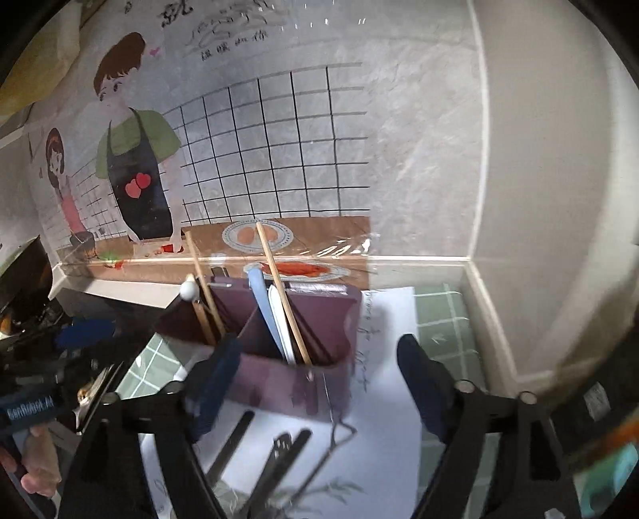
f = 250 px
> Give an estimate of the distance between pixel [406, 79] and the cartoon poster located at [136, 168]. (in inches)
About 17.0 inches.
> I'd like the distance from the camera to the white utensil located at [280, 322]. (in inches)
About 8.7 inches.
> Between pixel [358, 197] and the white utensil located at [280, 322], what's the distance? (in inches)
About 7.0 inches.
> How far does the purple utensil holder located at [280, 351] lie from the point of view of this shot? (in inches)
About 9.6 inches.
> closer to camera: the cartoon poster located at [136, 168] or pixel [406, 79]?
Pixel [406, 79].
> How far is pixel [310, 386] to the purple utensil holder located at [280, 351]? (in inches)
About 3.2 inches.
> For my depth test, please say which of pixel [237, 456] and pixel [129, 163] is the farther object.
Pixel [129, 163].
